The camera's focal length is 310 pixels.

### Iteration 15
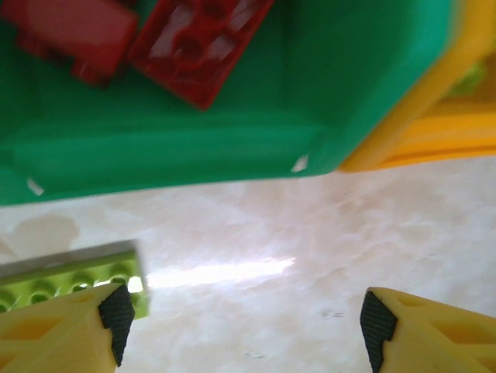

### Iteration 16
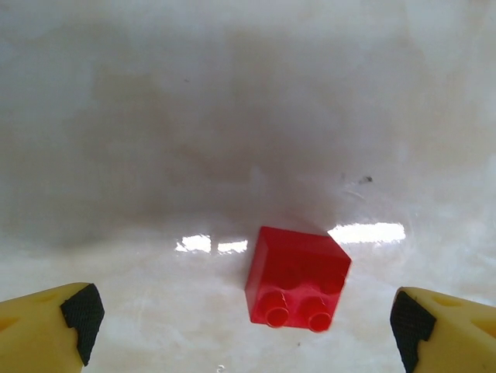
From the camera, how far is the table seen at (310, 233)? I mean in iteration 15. 16.6 cm.
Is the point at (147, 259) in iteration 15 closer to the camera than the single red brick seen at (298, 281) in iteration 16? Nope.
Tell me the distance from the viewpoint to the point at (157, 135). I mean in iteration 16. 10.9 cm.
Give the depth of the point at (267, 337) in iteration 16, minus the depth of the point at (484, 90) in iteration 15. -2.3 cm.
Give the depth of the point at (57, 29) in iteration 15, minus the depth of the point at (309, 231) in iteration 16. -3.8 cm.
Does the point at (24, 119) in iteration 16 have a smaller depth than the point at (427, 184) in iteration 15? Yep.
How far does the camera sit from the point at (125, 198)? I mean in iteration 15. 13.8 cm.
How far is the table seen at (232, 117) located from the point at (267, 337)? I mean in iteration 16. 9.8 cm.
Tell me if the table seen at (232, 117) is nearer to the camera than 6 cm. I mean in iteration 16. Nope.
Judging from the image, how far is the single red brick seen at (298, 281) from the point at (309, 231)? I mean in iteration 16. 2.4 cm.
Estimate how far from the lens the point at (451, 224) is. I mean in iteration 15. 18.9 cm.
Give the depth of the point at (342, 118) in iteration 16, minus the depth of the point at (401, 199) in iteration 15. -6.1 cm.
